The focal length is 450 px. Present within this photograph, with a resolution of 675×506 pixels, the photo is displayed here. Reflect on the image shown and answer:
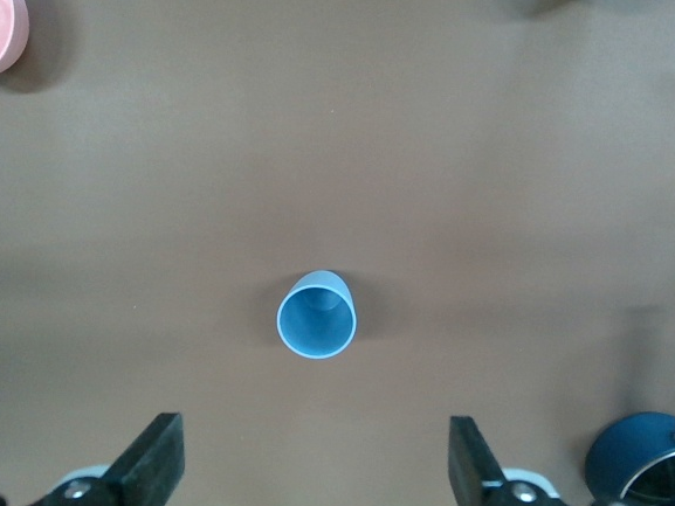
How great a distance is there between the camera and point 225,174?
523 millimetres

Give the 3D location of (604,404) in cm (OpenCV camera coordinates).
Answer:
(34.7, 19.8, 57.1)

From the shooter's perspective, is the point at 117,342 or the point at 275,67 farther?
the point at 117,342

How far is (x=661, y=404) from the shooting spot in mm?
569

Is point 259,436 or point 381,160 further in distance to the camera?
point 259,436

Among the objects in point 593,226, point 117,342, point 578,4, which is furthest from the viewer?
point 117,342

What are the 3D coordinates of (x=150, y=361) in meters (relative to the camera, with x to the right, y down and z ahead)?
(-0.237, 0.138, 0.576)

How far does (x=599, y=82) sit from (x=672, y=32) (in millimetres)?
88

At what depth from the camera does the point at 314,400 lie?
0.58 meters

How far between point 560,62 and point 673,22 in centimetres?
12.2

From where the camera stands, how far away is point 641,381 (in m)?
0.56

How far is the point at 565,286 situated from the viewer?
1.770 ft

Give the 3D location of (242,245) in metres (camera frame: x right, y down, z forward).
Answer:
(-0.112, -0.008, 0.540)

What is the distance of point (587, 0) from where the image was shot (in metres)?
0.47

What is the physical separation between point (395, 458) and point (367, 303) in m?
0.22

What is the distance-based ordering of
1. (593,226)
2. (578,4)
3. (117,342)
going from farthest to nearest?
(117,342) → (593,226) → (578,4)

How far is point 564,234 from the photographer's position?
526 mm

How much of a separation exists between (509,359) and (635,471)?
0.593 ft

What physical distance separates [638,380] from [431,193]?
14.38 inches

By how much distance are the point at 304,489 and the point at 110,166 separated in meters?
0.48

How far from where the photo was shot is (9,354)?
0.58 m

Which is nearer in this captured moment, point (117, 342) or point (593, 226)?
point (593, 226)

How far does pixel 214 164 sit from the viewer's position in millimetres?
521
